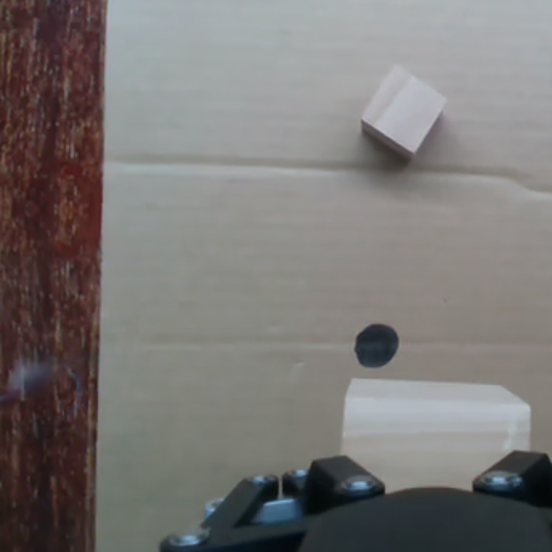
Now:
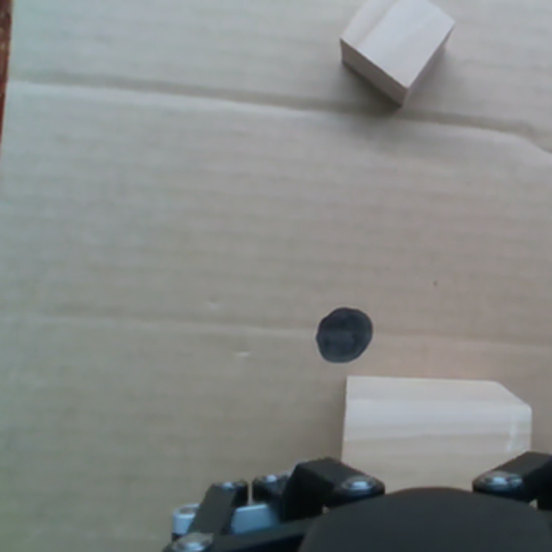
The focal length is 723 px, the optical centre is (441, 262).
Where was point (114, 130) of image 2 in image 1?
[189, 197]
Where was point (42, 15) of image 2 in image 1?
[127, 110]
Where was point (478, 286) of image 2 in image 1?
[480, 300]
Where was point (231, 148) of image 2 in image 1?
[280, 204]
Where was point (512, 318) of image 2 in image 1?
[509, 324]
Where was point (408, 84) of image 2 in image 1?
[414, 149]
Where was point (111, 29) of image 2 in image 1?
[181, 118]
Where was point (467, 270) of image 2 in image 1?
[470, 288]
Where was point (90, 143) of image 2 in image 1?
[171, 208]
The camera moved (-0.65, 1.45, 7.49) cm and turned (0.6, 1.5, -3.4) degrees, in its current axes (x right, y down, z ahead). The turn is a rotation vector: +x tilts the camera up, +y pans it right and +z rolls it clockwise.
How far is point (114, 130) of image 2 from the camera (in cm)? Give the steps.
In image 1: (189, 197)
Lens distortion: small
Without the rotation = (189, 197) rotated by (-0.6, -1.5, 3.4) degrees = (172, 189)
Shift in y = 189 − 130 = 59 px
Pixels from centre = 189 − 262 = -73 px
Depth = (focal length × move down − pixels from centre × move ahead) / shift = (723 × 1.45 − (-73) × 7.49) / 59 = (1048.35 − (-546.77)) / 59 = 1595.12 / 59 = 27.0 cm
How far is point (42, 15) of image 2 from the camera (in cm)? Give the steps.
In image 1: (127, 110)
Lens distortion: small
Without the rotation = (127, 110) rotated by (-0.6, -1.5, 3.4) degrees = (114, 97)
Shift in y = 97 − 15 = 82 px
Pixels from centre = 97 − 262 = -165 px
Depth = (focal length × move down − pixels from centre × move ahead) / shift = (723 × 1.45 − (-165) × 7.49) / 82 = (1048.35 − (-1235.85)) / 82 = 2284.2 / 82 = 27.9 cm
